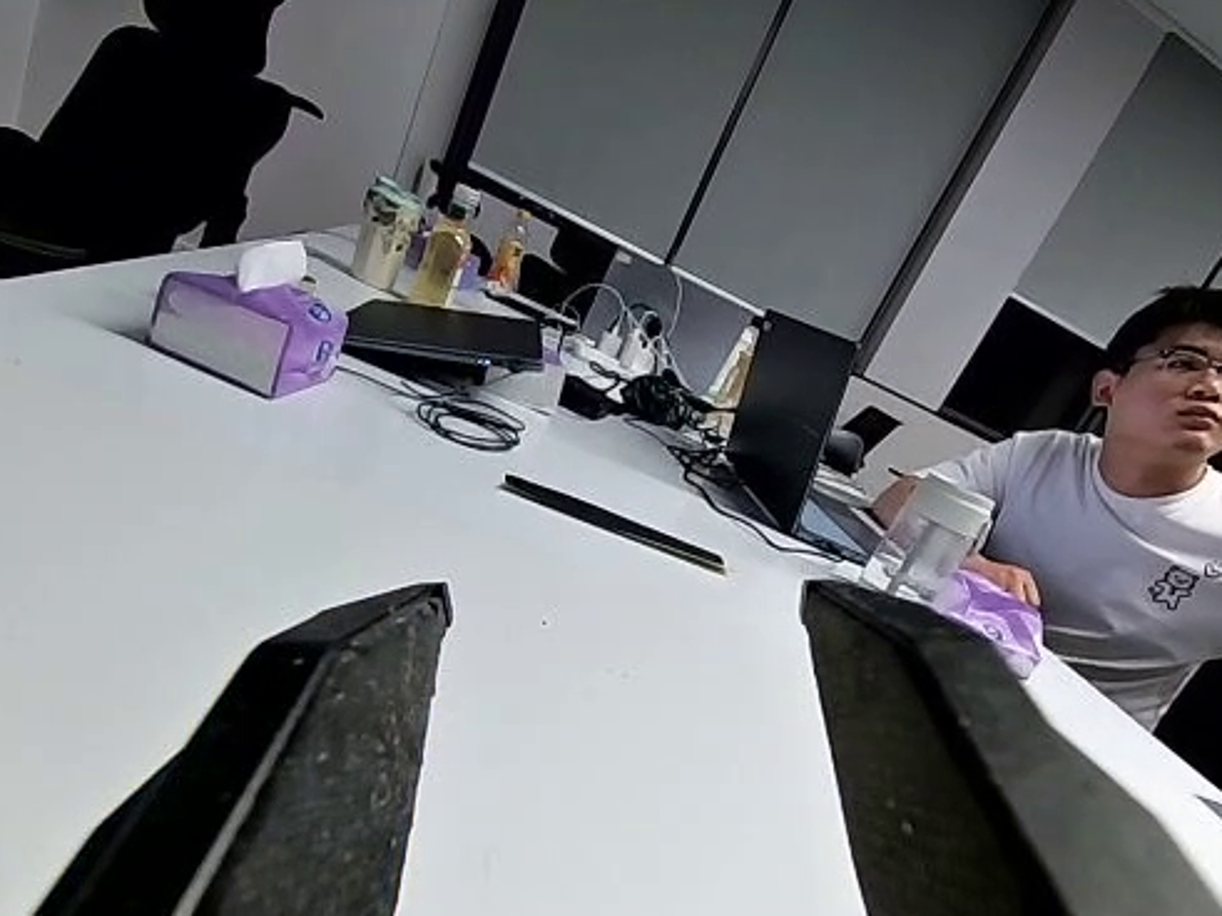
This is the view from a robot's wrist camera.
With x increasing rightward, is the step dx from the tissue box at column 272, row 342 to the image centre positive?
Yes.
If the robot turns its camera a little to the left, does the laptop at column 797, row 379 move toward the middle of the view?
No.
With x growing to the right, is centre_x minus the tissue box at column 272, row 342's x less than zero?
No.
